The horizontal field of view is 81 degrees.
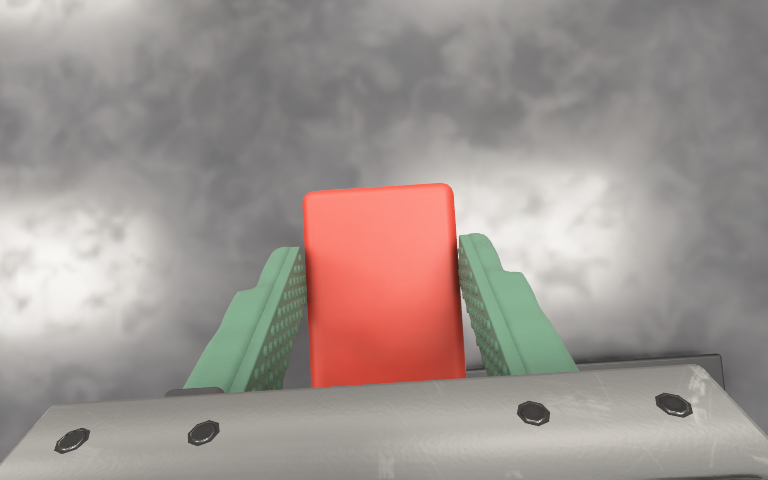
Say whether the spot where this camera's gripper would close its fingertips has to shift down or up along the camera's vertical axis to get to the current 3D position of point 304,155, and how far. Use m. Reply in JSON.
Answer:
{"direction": "up", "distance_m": 0.069}

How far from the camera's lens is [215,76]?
32.4 cm

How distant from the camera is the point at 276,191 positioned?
12.50 inches

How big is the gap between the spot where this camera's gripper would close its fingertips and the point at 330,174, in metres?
0.17

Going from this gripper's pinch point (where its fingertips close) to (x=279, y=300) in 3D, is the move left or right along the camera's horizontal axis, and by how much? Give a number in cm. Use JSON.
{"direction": "left", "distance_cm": 2.9}

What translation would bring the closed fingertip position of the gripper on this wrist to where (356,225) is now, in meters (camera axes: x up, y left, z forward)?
(0.014, 0.009, -0.003)

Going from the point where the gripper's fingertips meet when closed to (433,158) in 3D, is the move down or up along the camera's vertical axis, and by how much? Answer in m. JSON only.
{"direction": "up", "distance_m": 0.066}

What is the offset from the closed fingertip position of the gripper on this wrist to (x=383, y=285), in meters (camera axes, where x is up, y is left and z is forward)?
(-0.007, -0.001, -0.005)

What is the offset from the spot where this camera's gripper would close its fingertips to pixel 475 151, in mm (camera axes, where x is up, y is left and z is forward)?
(71, -65, 150)

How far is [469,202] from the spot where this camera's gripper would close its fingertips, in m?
0.16

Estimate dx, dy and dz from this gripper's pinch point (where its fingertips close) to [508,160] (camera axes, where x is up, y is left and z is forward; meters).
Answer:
(0.064, -0.088, 0.149)

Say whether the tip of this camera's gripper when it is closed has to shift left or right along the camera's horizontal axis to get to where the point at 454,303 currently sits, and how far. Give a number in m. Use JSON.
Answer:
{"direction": "right", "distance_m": 0.026}

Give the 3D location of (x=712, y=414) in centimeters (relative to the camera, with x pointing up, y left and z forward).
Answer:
(-2.5, -4.7, 6.5)

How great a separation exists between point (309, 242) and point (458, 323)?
6.0 centimetres

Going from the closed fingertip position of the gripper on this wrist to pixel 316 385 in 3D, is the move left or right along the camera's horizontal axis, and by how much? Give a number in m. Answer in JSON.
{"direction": "left", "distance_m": 0.023}

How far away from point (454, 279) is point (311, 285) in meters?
0.05

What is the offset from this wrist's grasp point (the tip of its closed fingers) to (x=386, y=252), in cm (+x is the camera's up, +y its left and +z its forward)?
(0.4, -0.2, -0.4)

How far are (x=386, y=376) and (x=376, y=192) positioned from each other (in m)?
0.07

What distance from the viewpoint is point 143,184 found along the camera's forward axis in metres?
0.32

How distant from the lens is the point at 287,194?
31.7 centimetres
